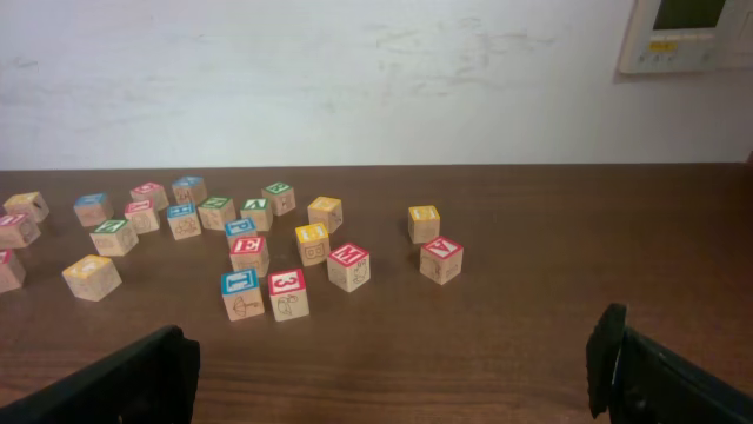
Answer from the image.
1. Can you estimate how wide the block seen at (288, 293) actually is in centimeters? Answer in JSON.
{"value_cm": 3.0}
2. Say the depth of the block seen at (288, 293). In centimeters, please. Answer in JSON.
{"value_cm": 32.4}
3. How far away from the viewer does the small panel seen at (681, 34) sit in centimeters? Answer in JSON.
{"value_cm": 51.3}
